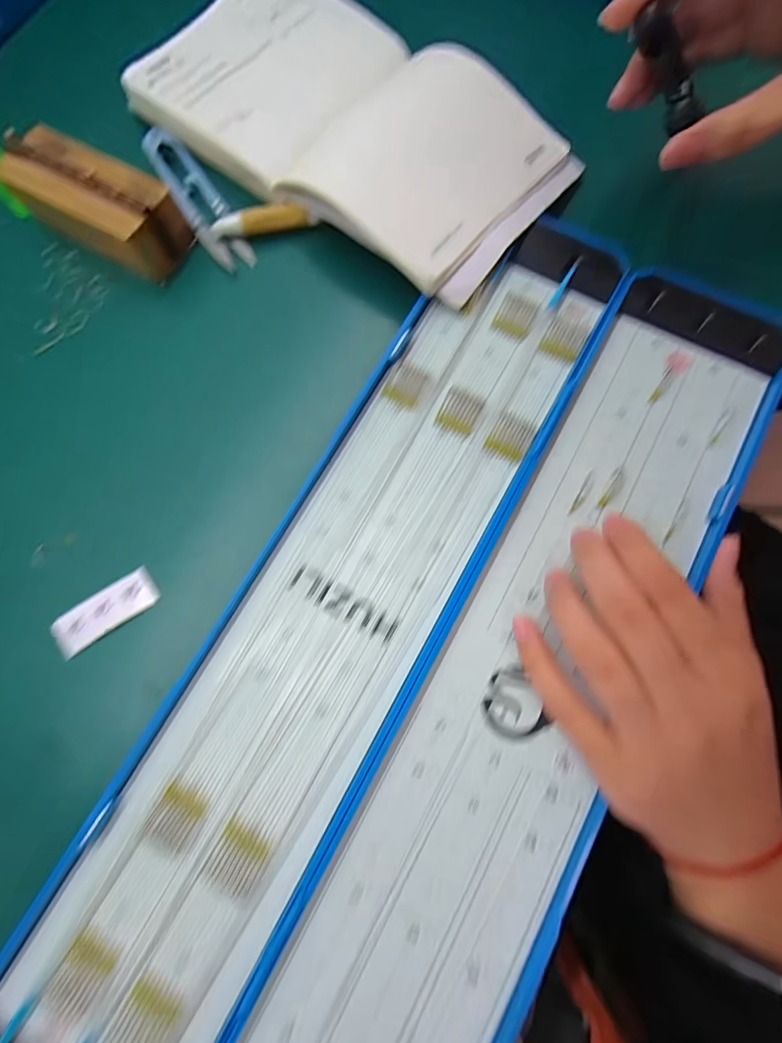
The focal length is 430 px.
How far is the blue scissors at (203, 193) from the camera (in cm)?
24.9
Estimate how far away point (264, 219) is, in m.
0.24
